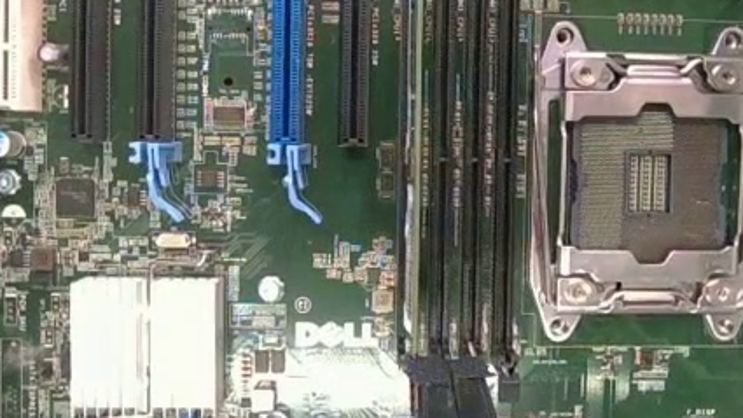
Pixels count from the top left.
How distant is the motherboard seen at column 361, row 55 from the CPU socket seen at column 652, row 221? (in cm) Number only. 10.8
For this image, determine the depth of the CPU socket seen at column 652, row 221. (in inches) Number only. 8.8
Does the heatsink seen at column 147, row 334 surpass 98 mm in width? no
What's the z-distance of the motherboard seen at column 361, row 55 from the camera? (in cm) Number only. 21.5
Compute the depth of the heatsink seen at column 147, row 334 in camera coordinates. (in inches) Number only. 8.2
